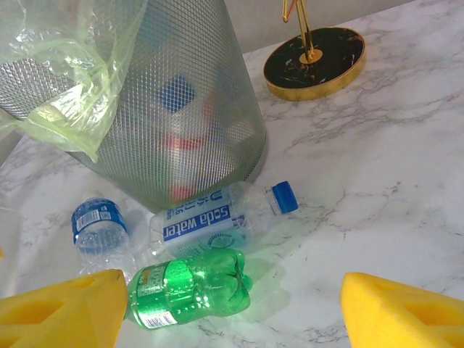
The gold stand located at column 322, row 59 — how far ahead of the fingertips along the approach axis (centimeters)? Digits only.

38.9

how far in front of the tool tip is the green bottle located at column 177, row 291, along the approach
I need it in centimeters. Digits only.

12.0

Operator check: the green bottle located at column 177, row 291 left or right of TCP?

left

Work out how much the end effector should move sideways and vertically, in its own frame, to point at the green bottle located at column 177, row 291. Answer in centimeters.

left 5.1; down 13.0

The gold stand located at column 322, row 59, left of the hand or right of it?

right

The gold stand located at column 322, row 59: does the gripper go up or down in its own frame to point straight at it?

up

